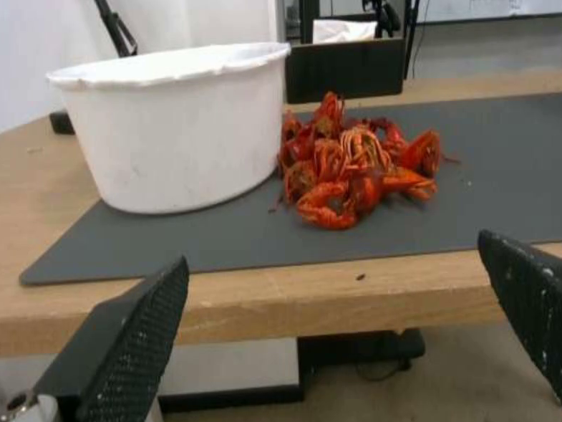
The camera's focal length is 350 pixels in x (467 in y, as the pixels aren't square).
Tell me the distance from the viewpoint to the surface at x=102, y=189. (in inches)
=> 13.0 inches
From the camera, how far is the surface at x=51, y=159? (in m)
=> 0.493 meters
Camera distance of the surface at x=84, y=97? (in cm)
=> 27.7 centimeters
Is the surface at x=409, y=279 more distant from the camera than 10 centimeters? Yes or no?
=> yes
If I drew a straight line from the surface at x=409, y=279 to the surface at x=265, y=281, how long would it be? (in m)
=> 0.090 meters
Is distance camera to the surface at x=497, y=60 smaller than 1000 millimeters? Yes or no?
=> no
